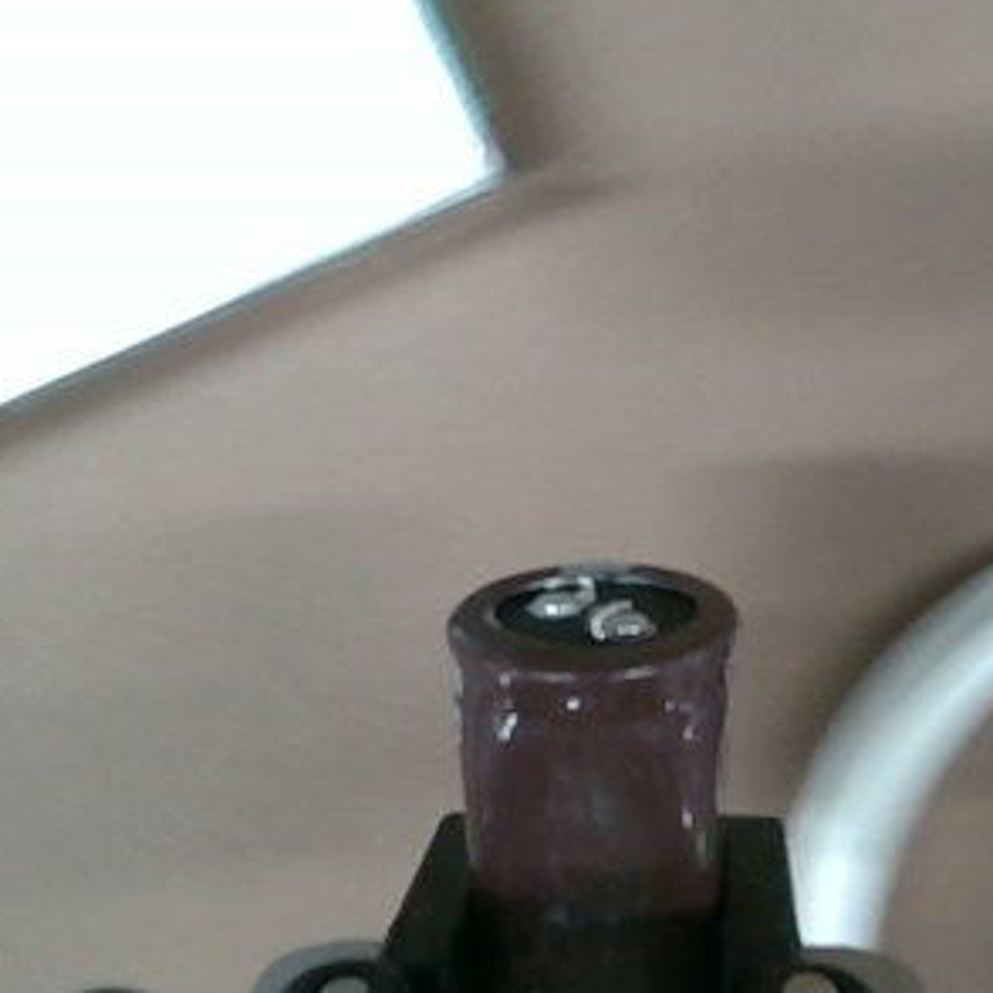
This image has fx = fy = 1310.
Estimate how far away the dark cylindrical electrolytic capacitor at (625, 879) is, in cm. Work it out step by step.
Physical span ~ 2.5 cm
Endpoints: (474, 879), (717, 879)
Span in pixels = 717 - 474 = 243 px
Depth = focal length * physical span / span in pixels = 1310 * 2.5 / 243 = 13.5 cm
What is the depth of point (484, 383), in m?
0.227
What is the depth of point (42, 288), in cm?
18.7
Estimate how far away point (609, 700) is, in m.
0.122
